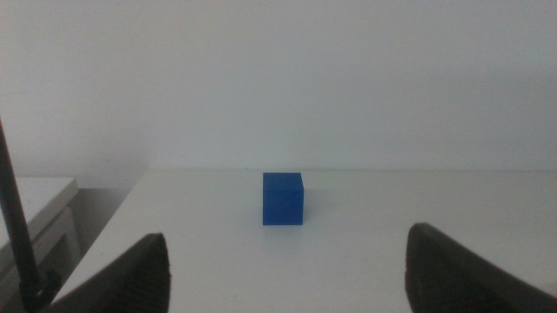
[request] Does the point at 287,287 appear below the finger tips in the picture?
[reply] yes
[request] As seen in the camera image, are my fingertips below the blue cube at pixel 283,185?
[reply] yes
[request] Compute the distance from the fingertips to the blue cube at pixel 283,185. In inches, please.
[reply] 14.4
